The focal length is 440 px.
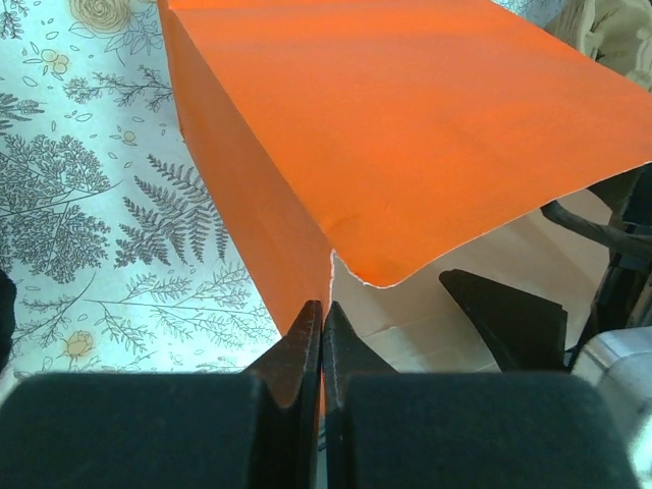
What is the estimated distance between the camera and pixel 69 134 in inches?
12.48

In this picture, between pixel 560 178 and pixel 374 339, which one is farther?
pixel 374 339

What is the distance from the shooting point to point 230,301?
0.372 m

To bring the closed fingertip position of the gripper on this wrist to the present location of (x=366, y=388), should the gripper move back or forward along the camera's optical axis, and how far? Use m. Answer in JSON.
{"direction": "back", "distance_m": 0.115}

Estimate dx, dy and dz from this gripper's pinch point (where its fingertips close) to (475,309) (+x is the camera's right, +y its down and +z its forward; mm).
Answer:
(84, 16, 96)

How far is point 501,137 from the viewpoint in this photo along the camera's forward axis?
16.8 centimetres

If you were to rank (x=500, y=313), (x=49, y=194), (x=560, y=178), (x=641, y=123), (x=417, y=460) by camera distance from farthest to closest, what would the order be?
1. (x=49, y=194)
2. (x=500, y=313)
3. (x=641, y=123)
4. (x=560, y=178)
5. (x=417, y=460)

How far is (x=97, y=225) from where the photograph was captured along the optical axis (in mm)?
328

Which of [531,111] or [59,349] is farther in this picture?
[59,349]

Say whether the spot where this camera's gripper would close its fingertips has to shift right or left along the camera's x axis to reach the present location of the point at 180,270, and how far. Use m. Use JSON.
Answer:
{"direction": "left", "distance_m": 0.117}

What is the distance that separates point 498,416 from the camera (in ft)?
0.104

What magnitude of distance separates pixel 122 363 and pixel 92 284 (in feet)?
0.217

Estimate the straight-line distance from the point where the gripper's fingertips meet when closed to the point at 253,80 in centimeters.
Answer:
10.1

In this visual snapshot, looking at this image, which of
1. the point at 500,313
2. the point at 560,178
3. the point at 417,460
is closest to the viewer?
the point at 417,460

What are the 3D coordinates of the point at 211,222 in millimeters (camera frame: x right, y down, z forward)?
(-94, -18, 361)

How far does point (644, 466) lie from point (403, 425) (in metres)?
0.109

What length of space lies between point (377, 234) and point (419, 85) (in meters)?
0.094

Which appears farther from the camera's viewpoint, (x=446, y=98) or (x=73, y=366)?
(x=73, y=366)

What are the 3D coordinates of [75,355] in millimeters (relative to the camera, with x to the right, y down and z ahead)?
(-189, 83, 329)

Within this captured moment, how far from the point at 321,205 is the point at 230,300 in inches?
9.98

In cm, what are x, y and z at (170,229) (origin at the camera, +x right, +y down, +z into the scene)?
(-12.3, -1.2, 34.9)

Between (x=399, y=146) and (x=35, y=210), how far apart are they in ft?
0.917

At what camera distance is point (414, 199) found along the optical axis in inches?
5.61

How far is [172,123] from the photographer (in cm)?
34.4

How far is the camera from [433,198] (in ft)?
0.469

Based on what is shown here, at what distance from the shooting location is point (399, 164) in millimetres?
155
